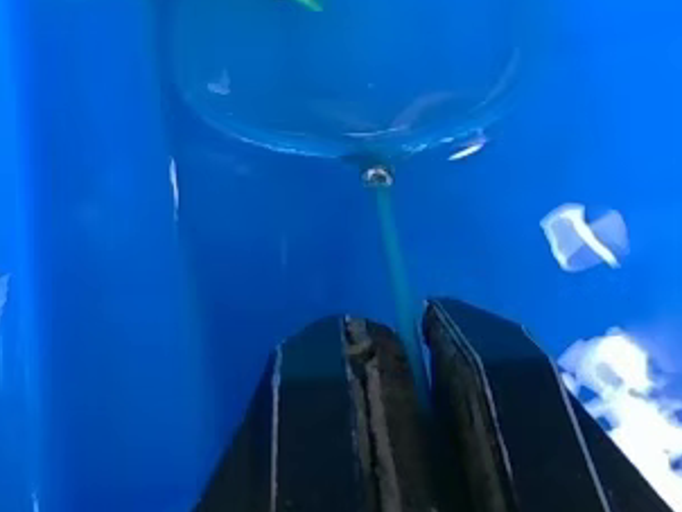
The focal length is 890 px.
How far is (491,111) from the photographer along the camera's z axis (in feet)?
0.505

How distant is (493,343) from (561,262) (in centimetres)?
7.6

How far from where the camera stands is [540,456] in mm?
65

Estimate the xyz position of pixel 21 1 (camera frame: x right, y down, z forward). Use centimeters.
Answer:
(-5.4, -4.3, 14.9)

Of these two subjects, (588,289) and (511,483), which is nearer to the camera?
(511,483)

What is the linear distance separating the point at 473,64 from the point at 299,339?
9.1 centimetres

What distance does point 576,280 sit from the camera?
14.9 centimetres

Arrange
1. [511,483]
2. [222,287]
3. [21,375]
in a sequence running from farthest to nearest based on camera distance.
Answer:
1. [222,287]
2. [21,375]
3. [511,483]

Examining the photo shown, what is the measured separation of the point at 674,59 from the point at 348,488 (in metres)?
0.125

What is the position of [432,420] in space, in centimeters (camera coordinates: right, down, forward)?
(0.8, 1.4, 7.7)

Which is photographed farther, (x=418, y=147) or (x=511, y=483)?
(x=418, y=147)

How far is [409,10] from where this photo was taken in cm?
15.7

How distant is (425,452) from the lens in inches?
2.80

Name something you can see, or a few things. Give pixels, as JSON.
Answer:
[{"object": "net", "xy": [342, 86]}]

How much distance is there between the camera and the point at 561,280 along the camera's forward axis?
14.8 cm

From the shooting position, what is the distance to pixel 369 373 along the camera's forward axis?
78 mm

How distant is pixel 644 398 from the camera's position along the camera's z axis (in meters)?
0.144

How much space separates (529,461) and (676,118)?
0.110 meters
